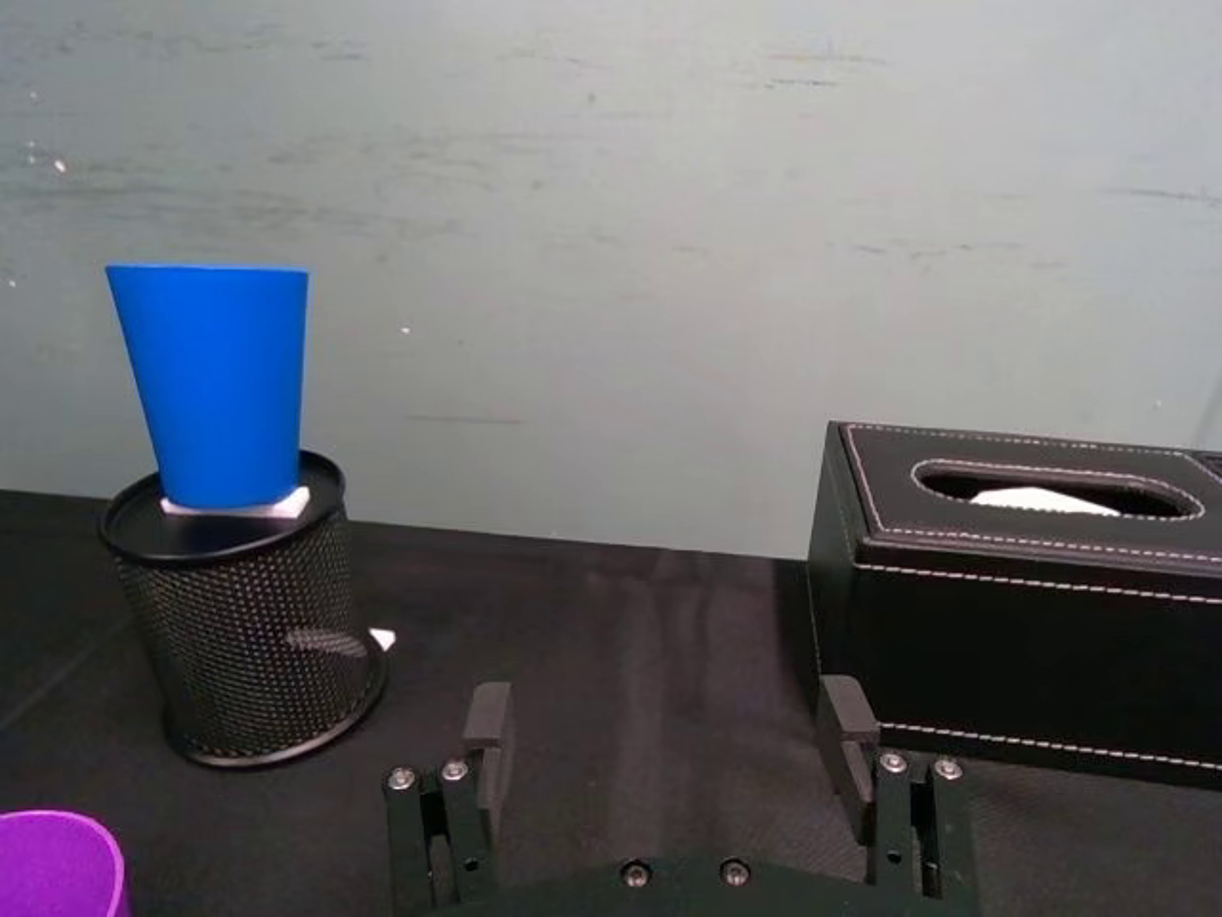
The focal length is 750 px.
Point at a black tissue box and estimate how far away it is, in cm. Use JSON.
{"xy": [1016, 635], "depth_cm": 27.1}
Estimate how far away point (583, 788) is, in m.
0.281
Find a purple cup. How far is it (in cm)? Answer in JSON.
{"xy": [62, 860], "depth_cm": 18.0}
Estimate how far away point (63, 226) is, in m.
0.716
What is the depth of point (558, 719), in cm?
31.3
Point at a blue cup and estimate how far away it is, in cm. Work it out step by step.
Position in the image: (214, 335)
Edge pixels: (202, 509), (207, 266)
Span in pixels = sqrt((207 - 202)^2 + (509 - 266)^2) = 243 px
Actual span ≈ 8.2 cm
Depth = focal length * actual span / span in pixels = 750 * 8.2 / 243 = 25.3 cm
